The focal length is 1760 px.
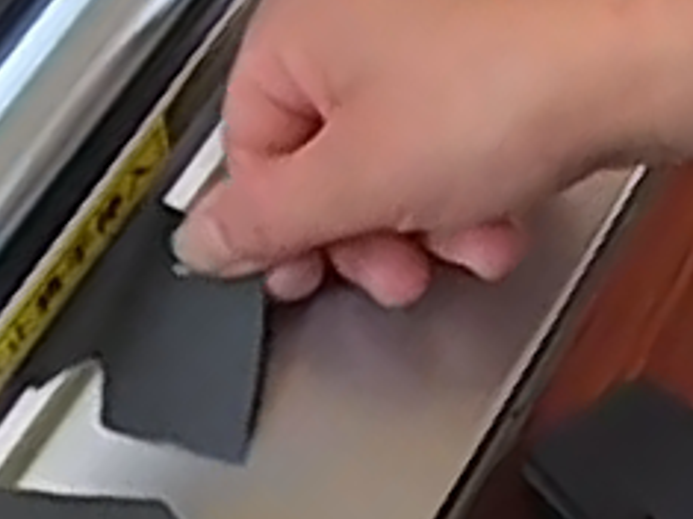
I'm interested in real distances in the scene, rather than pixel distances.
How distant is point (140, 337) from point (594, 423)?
207 mm

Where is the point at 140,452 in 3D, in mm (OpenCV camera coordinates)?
(-49, 46, 422)

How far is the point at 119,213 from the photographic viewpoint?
1.370ft

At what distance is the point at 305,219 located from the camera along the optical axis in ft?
1.272

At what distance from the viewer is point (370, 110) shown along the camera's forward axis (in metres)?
0.374

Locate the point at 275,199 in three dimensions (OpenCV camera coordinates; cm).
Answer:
(-1.6, -1.3, 38.8)

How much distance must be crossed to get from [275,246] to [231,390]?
1.85 inches

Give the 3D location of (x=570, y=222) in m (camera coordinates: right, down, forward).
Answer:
(0.059, -0.010, 0.462)

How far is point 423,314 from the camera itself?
1.504ft

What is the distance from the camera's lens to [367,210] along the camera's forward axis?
15.00 inches

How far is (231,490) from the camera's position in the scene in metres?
0.424

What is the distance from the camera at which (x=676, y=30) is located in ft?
1.171

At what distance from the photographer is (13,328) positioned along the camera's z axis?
400mm

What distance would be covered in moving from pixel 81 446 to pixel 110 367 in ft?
0.066

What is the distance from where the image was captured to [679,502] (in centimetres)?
57.8

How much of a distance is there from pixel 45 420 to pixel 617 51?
16.4 centimetres
